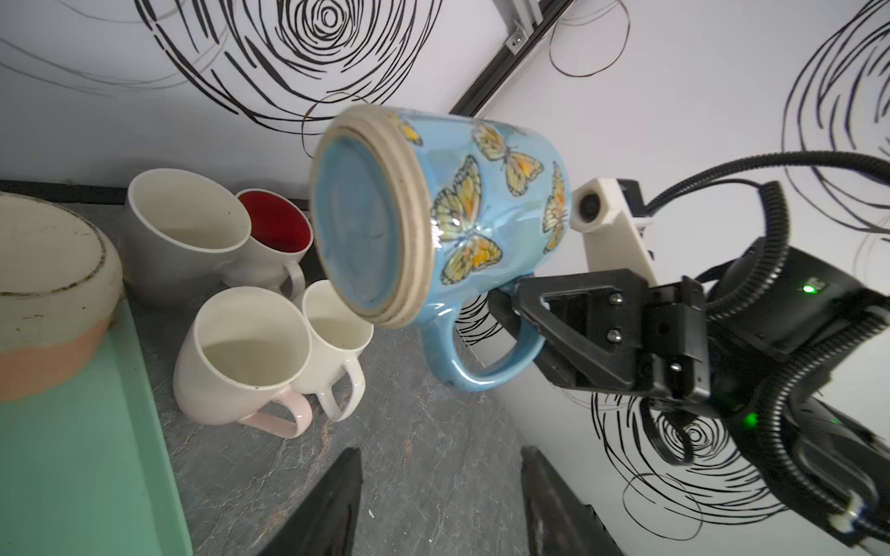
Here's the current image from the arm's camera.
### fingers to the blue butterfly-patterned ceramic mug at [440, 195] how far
7.6 centimetres

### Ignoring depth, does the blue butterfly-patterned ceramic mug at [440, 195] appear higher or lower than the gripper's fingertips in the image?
higher

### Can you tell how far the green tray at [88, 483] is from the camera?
20.2 centimetres

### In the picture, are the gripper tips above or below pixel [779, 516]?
above

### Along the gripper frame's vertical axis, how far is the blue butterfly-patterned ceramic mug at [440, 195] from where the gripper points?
6.6 centimetres up

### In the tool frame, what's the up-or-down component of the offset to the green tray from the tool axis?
11.3 centimetres down

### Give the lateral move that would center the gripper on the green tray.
23.1 centimetres to the left

